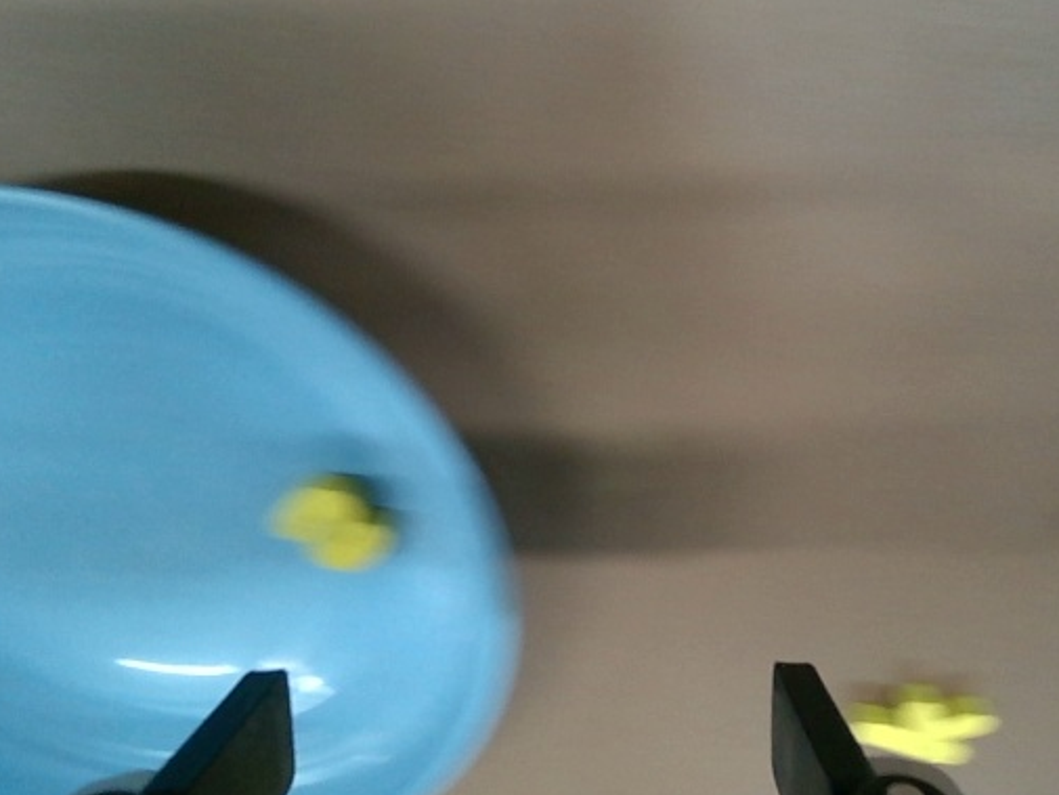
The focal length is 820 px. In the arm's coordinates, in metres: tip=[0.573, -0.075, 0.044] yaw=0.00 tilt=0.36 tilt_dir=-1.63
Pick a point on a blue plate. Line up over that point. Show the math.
Blue plate: pixel (126, 391)
Where the gripper would land: (550, 526)
Error right in the picture ≈ -0.098 m
Error up in the picture ≈ 0.044 m
Picture right, in the arm's axes = (cos(yaw), sin(yaw)) = (cos(0.00), sin(0.00)) = (1.000, 0.000)
Picture up, in the arm's axes = (-sin(yaw), cos(yaw)) = (0.000, 1.000)
Move = error right * picture right + error up * picture up = -0.098 * (1.000, 0.000) + 0.044 * (0.000, 1.000) = (-0.098, 0.044) m
Target = tip + move = (0.573, -0.075) + (-0.098, 0.044) = (0.475, -0.031) m
Distance to move = sqrt((-0.098)^2 + 0.044^2) = 0.107 m
Lined up to begin with (within 0.02 m)? 0.107 >= 0.02, so no
